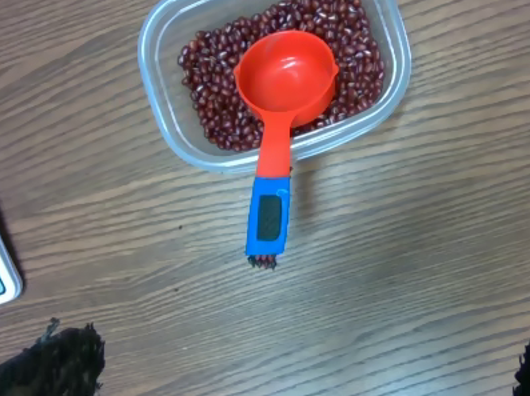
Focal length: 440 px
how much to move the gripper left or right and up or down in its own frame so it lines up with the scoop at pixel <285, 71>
left by 0.9 inches, then up by 1.0 inches

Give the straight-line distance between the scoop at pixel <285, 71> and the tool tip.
9.3 inches

